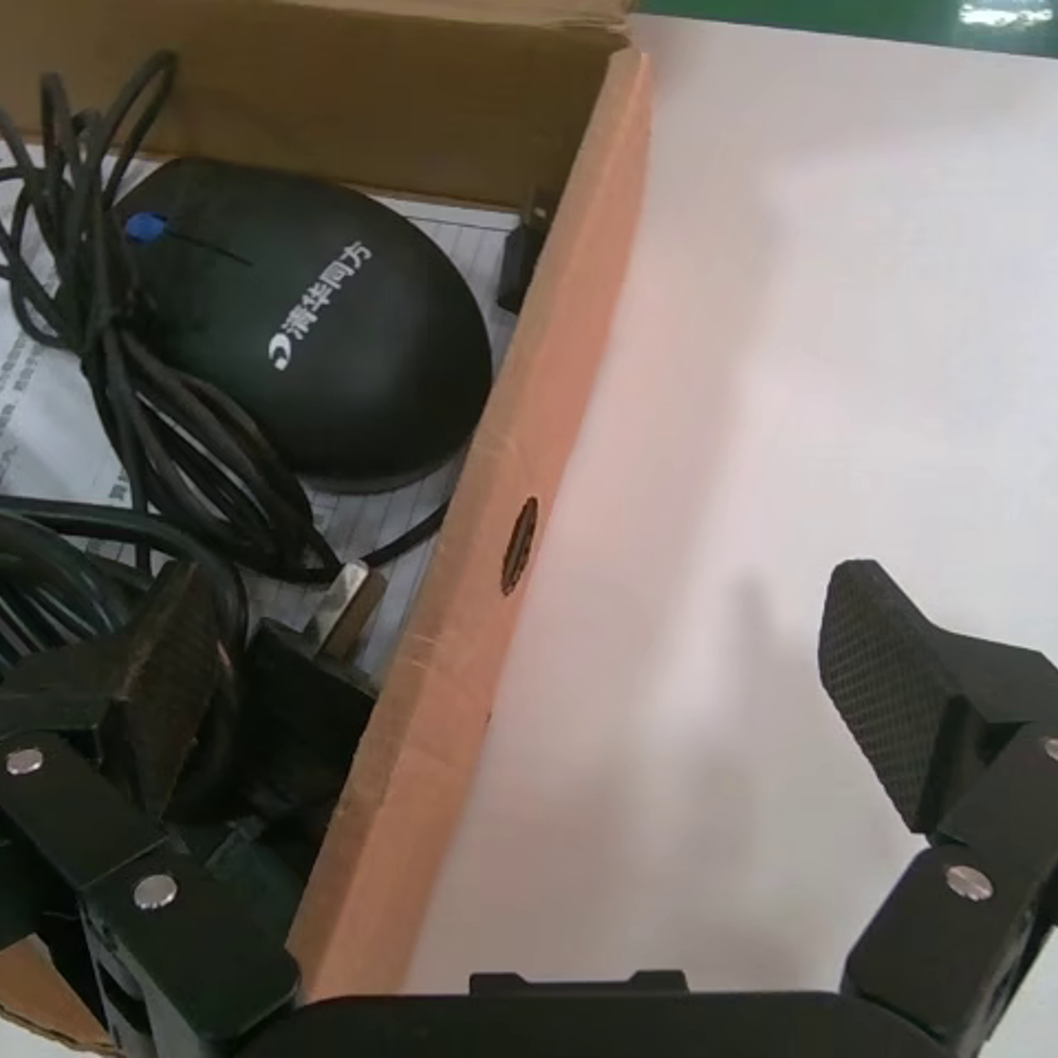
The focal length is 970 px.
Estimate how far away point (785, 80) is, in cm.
21.5
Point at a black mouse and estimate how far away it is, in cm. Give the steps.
Position in the image: (309, 296)
Endpoints: (229, 394), (390, 209)
Apparent size = √((390 − 229)² + (394 − 209)²) = 245 px
True size ≈ 4.9 cm
Depth = focal length × true size / apparent size = 970 × 4.9 / 245 = 19.4 cm
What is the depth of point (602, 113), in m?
0.160
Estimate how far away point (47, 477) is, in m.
0.221
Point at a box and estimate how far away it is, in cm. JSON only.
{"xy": [459, 100], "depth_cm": 19.2}
